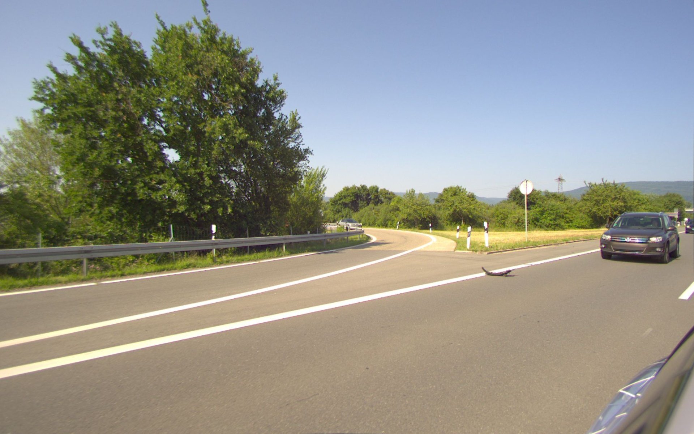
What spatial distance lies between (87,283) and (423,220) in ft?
194

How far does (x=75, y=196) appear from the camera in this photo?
12362 mm

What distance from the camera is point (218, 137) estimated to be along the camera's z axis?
13.0m

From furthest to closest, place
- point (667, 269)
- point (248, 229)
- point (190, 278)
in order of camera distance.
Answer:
point (248, 229) > point (667, 269) > point (190, 278)

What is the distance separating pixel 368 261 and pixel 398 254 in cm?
278

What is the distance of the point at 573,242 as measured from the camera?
2016cm

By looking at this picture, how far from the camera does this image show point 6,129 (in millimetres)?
23372

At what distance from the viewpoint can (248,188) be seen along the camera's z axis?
17507 mm

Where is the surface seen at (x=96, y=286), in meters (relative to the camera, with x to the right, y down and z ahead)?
(-5.48, 1.59, 8.01)

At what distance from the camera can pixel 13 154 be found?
21.7m

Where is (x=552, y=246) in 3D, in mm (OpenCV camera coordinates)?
(10206, 1565, 17426)

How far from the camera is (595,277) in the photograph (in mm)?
8534

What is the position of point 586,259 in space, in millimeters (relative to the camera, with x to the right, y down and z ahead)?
(8220, 1516, 12097)

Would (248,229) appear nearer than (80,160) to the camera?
No

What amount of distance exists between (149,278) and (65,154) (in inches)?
219

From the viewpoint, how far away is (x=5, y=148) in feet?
69.8

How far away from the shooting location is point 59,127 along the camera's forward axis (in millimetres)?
13784

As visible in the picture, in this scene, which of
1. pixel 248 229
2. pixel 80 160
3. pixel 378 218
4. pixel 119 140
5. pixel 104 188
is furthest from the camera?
pixel 378 218

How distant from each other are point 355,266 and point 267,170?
7355 millimetres

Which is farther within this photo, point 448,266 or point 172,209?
point 172,209

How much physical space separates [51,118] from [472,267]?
1603cm

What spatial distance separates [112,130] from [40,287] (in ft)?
23.6

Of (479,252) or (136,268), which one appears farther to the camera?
(479,252)
